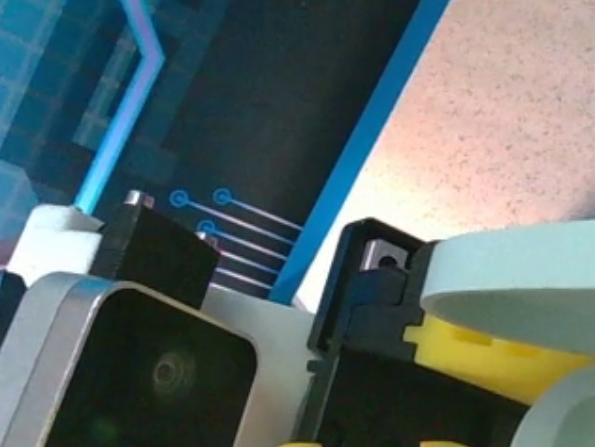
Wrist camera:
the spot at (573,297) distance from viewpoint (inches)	3
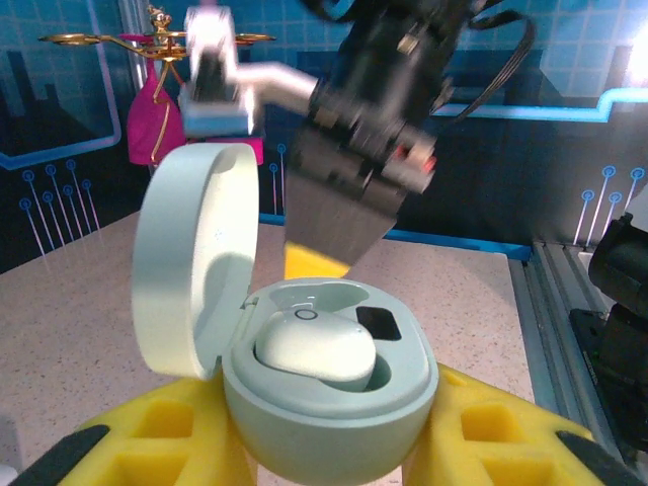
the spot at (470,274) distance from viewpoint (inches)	22
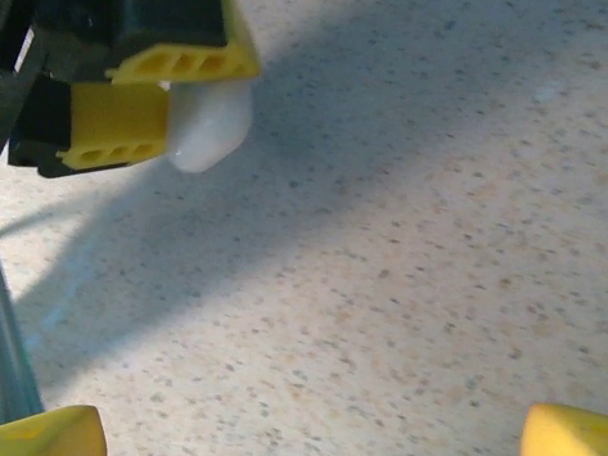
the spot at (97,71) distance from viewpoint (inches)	6
